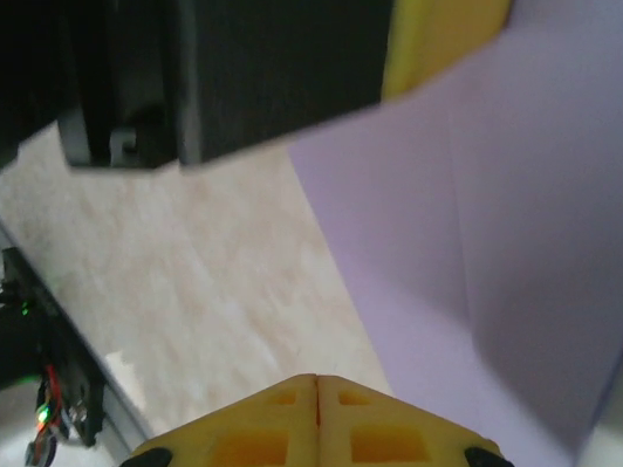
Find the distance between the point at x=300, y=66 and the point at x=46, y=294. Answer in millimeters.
370 millimeters

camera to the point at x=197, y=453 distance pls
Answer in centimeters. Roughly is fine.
6 centimeters

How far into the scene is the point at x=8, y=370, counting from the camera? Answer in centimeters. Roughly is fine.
33 centimeters

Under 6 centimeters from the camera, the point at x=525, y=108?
No

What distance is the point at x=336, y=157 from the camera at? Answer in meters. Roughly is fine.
0.13 meters

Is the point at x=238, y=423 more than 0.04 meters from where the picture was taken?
Yes

